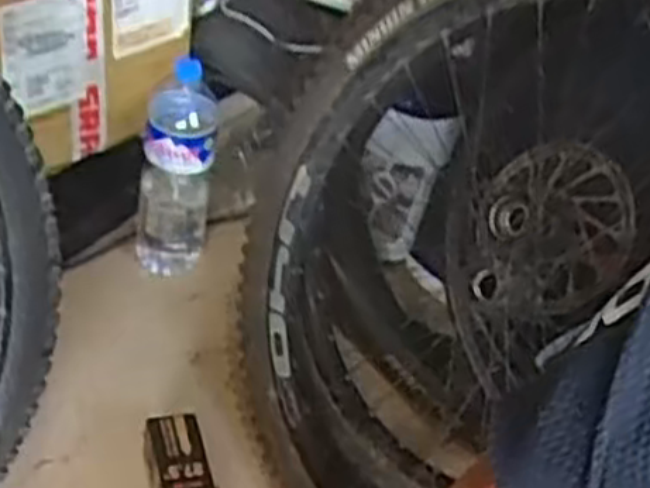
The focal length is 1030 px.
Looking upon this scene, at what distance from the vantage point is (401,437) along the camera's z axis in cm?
114.6

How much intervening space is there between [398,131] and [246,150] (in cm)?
30.3

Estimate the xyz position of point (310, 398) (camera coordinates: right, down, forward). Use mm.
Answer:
(-16, 173, 1153)

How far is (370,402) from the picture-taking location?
1151 mm

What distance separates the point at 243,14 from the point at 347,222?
275 mm

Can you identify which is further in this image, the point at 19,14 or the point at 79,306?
the point at 79,306

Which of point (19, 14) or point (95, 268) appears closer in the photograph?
point (19, 14)

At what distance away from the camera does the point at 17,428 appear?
0.976 meters

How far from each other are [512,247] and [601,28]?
0.213m

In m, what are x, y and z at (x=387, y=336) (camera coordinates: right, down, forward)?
(0.074, 0.113, 1.267)

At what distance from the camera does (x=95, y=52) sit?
3.800 feet

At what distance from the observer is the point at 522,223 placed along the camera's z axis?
40.76 inches

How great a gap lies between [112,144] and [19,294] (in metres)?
0.396

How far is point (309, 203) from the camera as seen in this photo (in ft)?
3.909

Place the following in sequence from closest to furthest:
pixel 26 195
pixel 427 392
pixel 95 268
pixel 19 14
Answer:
pixel 26 195
pixel 19 14
pixel 427 392
pixel 95 268

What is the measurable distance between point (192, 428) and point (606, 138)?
1.648ft

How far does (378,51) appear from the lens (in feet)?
3.683

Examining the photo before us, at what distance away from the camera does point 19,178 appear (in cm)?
90.7

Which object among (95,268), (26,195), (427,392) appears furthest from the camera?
(95,268)

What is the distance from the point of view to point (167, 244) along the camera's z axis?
1360 mm

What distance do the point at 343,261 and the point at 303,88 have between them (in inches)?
8.27

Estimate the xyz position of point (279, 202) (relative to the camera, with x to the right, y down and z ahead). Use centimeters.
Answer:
(-5.2, -4.6, 117.0)
